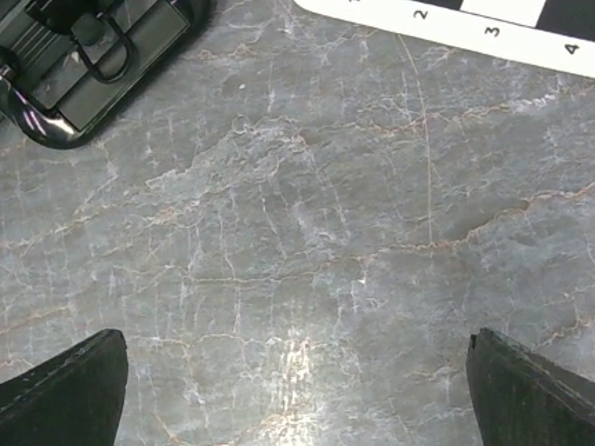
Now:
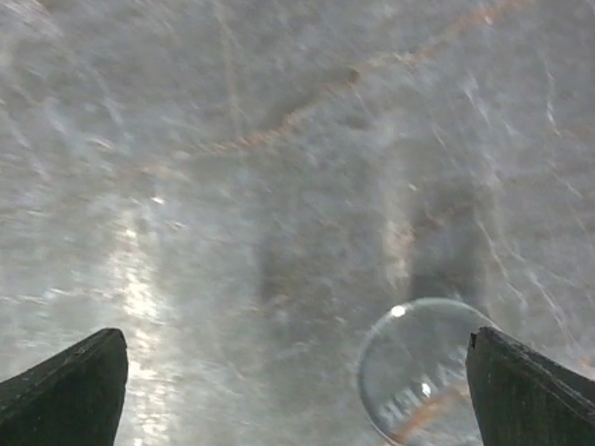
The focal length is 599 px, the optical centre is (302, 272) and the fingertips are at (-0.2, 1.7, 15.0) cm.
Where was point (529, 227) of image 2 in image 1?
out of view
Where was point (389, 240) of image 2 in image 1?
[542, 335]
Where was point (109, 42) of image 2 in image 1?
[347, 167]
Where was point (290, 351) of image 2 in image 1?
[449, 413]
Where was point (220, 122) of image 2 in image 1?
[417, 229]
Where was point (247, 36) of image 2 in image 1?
[446, 171]
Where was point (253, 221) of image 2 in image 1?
[432, 306]
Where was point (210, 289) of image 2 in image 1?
[391, 353]
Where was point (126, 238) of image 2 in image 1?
[334, 306]
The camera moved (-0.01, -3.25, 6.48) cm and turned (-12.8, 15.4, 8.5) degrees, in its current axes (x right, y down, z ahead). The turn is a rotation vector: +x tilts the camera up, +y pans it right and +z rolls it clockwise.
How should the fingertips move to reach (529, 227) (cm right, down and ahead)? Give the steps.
Match in image 1: out of view, so can't triangulate
Estimated depth ≈ 20.9 cm
Right of the camera = (x − centre x) × depth ÷ focal length = (529 − 302) × 20.9 ÷ 599 = 7.9 cm
Down from the camera = (y − centre y) × depth ÷ focal length = (227 − 272) × 20.9 ÷ 599 = -1.6 cm
From the fingertips = (right, down, depth) − fingertips = (7.9, -1.6, 20.9) − (-0.2, 1.7, 15.0) = (8.1, -3.3, 5.9) cm
Would the fingertips close on that exact spot? no
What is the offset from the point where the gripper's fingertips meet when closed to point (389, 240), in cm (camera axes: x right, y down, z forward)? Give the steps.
Match in image 1: (542, 335)
Lens distortion: small
Corrected for the turn = (542, 335) rotated by (12.8, -15.4, -8.5) degrees = (367, 178)
Shift in y = 178 − 240 = -62 px
Pixels from centre = 178 − 272 = -94 px
Depth = (focal length × move down − pixels from centre × move ahead) ÷ shift = (599 × (-3.25) − (-94) × 6.48) ÷ (-62) = (-1946.75 − (-609.12)) ÷ (-62) = -1337.63 ÷ (-62) = 21.6 cm
Right of the camera = (x − centre x) × depth ÷ focal length = (389 − 302) × 21.6 ÷ 599 = 3.1 cm
Down from the camera = (y − centre y) × depth ÷ focal length = (240 − 272) × 21.6 ÷ 599 = -1.2 cm
From the fingertips = (right, down, depth) − fingertips = (3.1, -1.2, 21.6) − (-0.2, 1.7, 15.0) = (3.3, -2.9, 6.6) cm
Would the fingertips close on that exact spot? no
